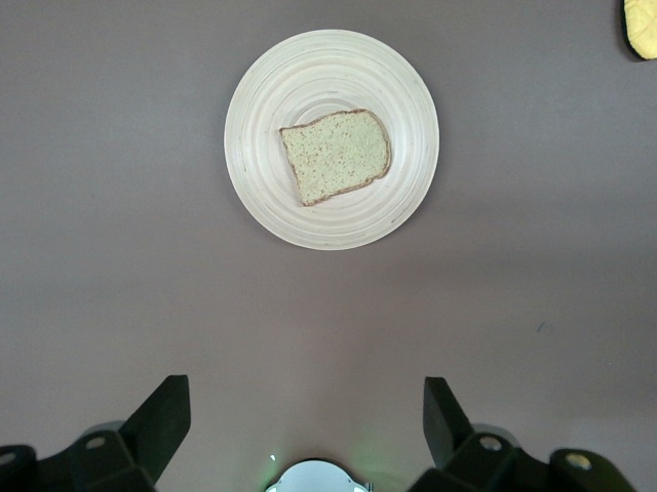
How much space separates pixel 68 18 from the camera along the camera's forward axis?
567mm

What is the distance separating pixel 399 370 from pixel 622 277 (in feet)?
1.263

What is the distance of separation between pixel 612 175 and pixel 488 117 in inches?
8.18

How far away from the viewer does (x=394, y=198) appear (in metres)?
0.585

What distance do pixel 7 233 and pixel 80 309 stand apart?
16.5 centimetres

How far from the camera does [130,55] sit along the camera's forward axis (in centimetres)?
57.6

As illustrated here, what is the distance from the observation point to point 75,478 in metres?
0.093

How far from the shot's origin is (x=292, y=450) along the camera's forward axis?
0.718 m

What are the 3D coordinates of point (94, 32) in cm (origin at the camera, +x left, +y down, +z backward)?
(34.2, -31.6, -57.0)

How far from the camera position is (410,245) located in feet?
2.072

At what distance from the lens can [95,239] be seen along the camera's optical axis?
0.639 m

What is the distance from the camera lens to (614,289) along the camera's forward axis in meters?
0.631

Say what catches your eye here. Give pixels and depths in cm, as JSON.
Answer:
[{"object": "plate", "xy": [267, 123], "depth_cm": 58.0}, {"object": "bread", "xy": [336, 156], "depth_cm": 57.6}]

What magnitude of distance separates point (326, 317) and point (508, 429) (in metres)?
0.382

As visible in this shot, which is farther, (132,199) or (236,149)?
(132,199)

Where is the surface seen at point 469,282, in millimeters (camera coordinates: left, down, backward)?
(-222, 51, -638)

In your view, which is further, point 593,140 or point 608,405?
point 608,405
